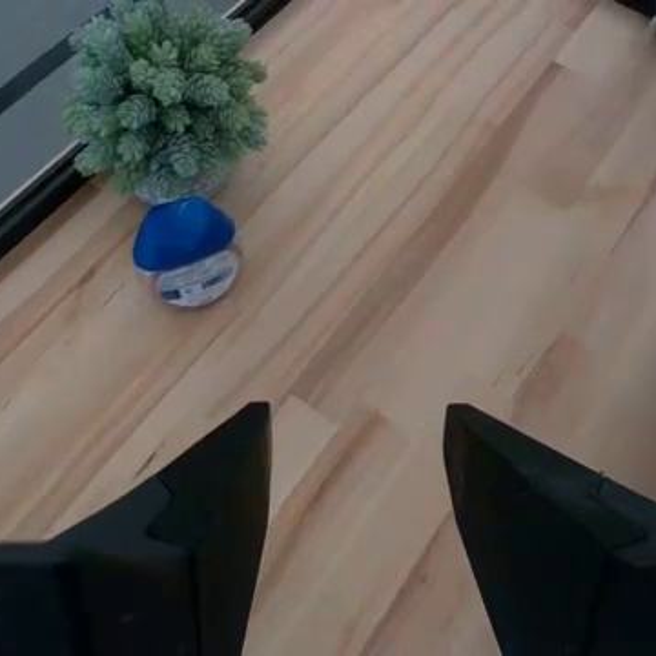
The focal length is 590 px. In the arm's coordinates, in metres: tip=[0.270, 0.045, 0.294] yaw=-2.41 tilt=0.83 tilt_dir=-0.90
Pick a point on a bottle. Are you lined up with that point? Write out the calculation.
Bottle: pixel (188, 261)
Going straight down, the gripper lands at: (304, 580)
Gap right in the picture ≈ -0.080 m
Gap up in the picture ≈ 0.188 m
Picture right, in the arm's axes = (cos(yaw), sin(yaw)) = (cos(-2.41), sin(-2.41)) = (-0.744, -0.668)
Picture up, in the arm's axes = (-sin(yaw), cos(yaw)) = (0.668, -0.744)
Move = gap right × picture right + gap up × picture up = -0.080 × (-0.744, -0.668) + 0.188 × (0.668, -0.744) = (0.185, -0.086) m
Goal = tip + move = (0.270, 0.045) + (0.185, -0.086) = (0.455, -0.041) m
Distance to move = √(0.185² + (-0.086)²) = 0.204 m
Lined up (within 0.02 m)? 0.204 ≥ 0.02, so no
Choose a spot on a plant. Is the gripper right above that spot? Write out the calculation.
Plant: pixel (164, 112)
Going straight down, the gripper lands at: (304, 580)
Gap right in the picture ≈ -0.098 m
Gap up in the picture ≈ 0.276 m
Picture right, in the arm's axes = (cos(yaw), sin(yaw)) = (cos(-2.41), sin(-2.41)) = (-0.744, -0.668)
Picture up, in the arm's axes = (-sin(yaw), cos(yaw)) = (0.668, -0.744)
Move = gap right × picture right + gap up × picture up = -0.098 × (-0.744, -0.668) + 0.276 × (0.668, -0.744) = (0.257, -0.140) m
Goal = tip + move = (0.270, 0.045) + (0.257, -0.140) = (0.527, -0.095) m
Distance to move = √(0.257² + (-0.140)²) = 0.293 m
Lined up (within 0.02 m)? 0.293 ≥ 0.02, so no
